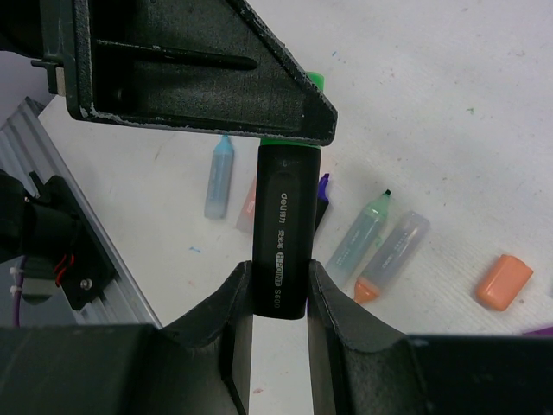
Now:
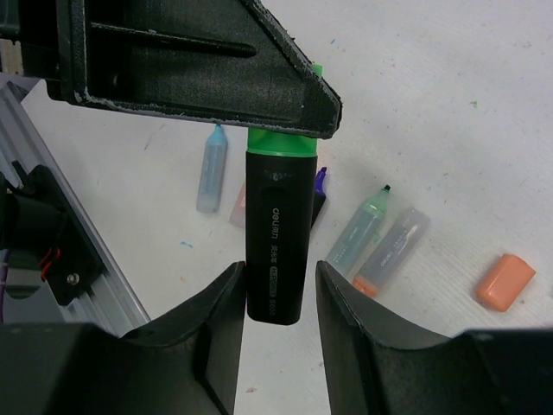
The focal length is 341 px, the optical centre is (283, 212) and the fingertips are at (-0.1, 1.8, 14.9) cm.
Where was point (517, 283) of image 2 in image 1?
[515, 283]
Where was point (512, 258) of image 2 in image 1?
[510, 258]
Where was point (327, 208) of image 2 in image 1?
[329, 213]
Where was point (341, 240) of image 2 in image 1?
[344, 244]
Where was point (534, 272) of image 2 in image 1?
[532, 272]
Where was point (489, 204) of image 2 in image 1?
[487, 207]
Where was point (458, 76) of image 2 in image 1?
[455, 84]
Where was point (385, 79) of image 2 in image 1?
[385, 89]
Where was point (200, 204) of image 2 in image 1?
[208, 210]
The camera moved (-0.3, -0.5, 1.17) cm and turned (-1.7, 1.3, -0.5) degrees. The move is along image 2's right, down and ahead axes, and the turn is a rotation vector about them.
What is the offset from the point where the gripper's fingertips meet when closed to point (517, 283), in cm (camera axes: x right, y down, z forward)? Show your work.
Match in image 1: (515, 283)
Lens distortion: small
With the camera's turn undone = (515, 283) rotated by (1.7, -1.3, 0.5) degrees = (502, 273)
Parallax in x = 502 − 517 = -15 px
Pixels from centre = 502 − 283 = 219 px
Depth = (focal length × move right − pixels from centre × move ahead) ÷ parallax = (341 × (-0.3) − 219 × 1.17) ÷ (-15) = (-102.3 − 256.23) ÷ (-15) = -358.53 ÷ (-15) = 23.9 cm
Right of the camera ≈ 16.6 cm
Down from the camera ≈ 5.0 cm
From the fingertips = (right, down, depth) − fingertips = (16.6, 5.0, 23.9) − (-0.1, 1.8, 14.9) = (16.7, 3.2, 9.0) cm
Would the fingertips close on that exact spot? no
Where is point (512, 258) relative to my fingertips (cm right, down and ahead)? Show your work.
Match in image 1: (510, 258)
Lens distortion: small
With the camera's turn undone = (510, 258) rotated by (1.7, -1.3, 0.5) degrees = (498, 249)
Parallax in x = 498 − 512 = -14 px
Pixels from centre = 498 − 283 = 215 px
Depth = (focal length × move right − pixels from centre × move ahead) ÷ parallax = (341 × (-0.3) − 215 × 1.17) ÷ (-14) = (-102.3 − 251.55) ÷ (-14) = -353.85 ÷ (-14) = 25.3 cm
Right of the camera ≈ 17.3 cm
Down from the camera ≈ 3.4 cm
From the fingertips = (right, down, depth) − fingertips = (17.3, 3.4, 25.3) − (-0.1, 1.8, 14.9) = (17.4, 1.6, 10.4) cm
Would the fingertips close on that exact spot? no
